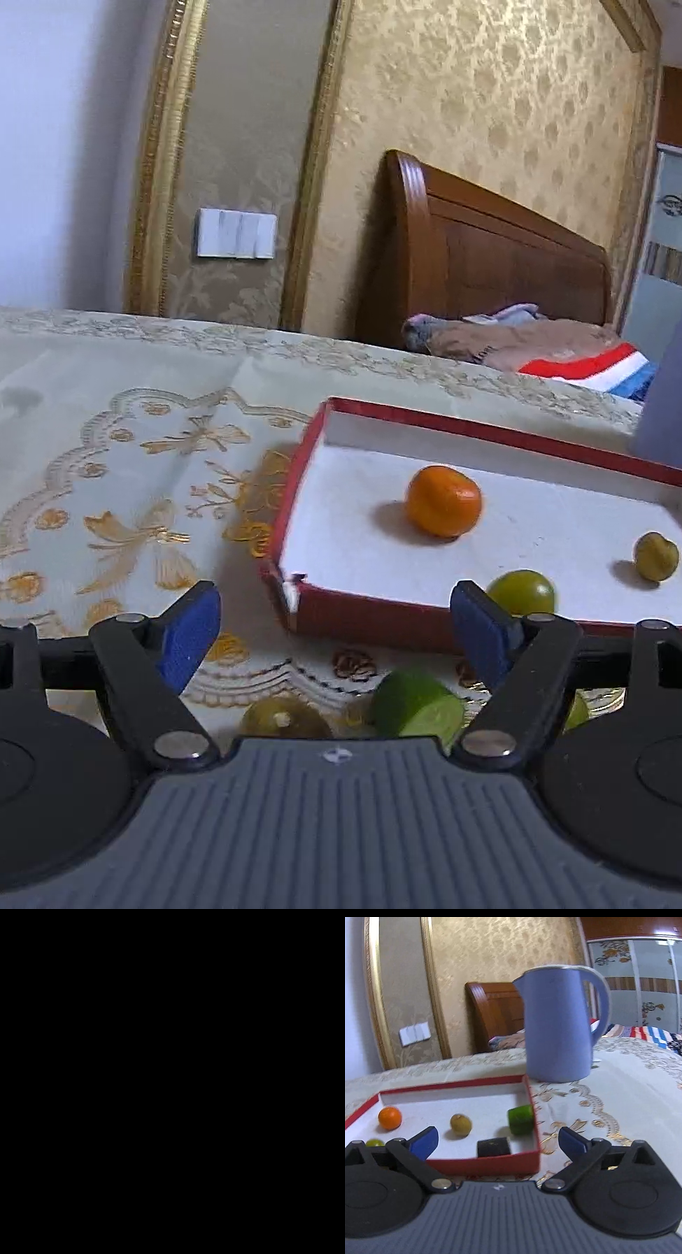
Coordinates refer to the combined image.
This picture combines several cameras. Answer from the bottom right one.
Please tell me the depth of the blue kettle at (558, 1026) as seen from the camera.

0.348 metres

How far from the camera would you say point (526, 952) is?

1.537 metres

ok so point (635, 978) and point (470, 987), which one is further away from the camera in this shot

point (635, 978)

